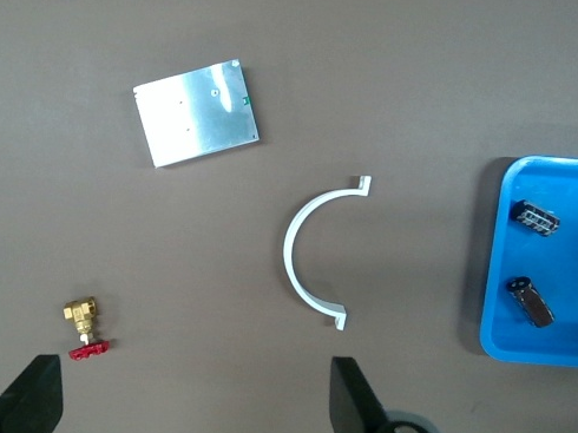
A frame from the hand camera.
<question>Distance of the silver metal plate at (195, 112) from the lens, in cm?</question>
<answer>54.6cm</answer>
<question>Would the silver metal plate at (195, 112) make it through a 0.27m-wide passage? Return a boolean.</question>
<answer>true</answer>
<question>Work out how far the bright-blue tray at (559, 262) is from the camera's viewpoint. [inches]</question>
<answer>23.4in</answer>
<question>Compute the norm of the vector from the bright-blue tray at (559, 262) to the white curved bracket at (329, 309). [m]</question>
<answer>0.312m</answer>
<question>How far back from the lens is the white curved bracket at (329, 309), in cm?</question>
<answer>58.3cm</answer>
